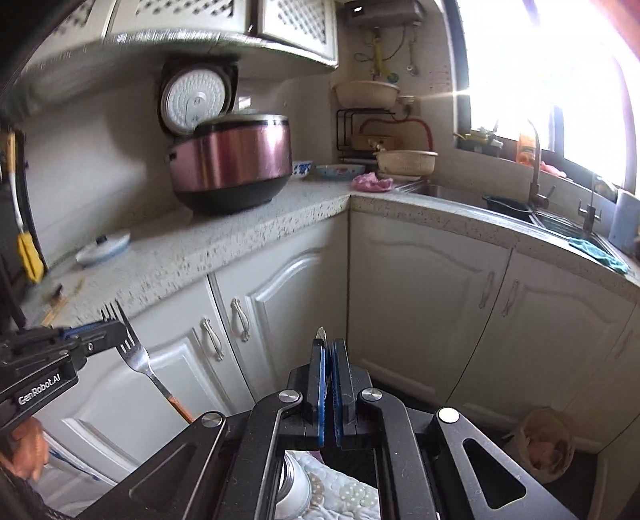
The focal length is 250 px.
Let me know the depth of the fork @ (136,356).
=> About 14.7 centimeters.
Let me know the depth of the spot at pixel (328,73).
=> About 71.0 centimeters.
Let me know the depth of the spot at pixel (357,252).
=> About 73.3 centimeters.
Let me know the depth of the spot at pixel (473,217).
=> About 46.4 centimeters.
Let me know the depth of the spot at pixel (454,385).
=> About 71.7 centimeters.
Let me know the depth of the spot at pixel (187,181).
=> About 44.5 centimeters.
